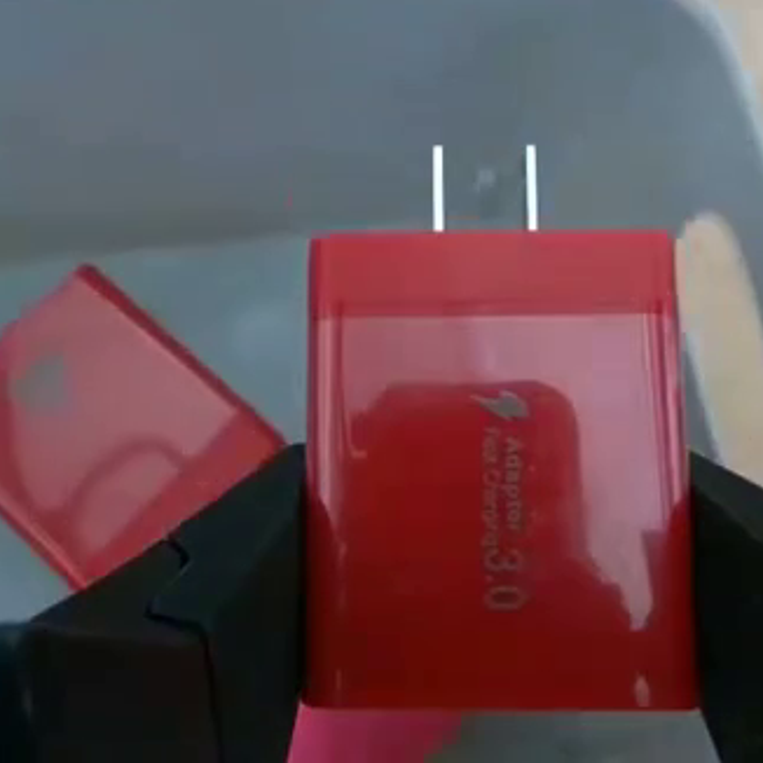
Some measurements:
Operator: How far should the jaws open to grab the red block-shaped charger at pixel (502, 504)?
a. 6.6 inches b. 3.3 inches c. 1.7 inches d. 13.3 inches
Robot: c
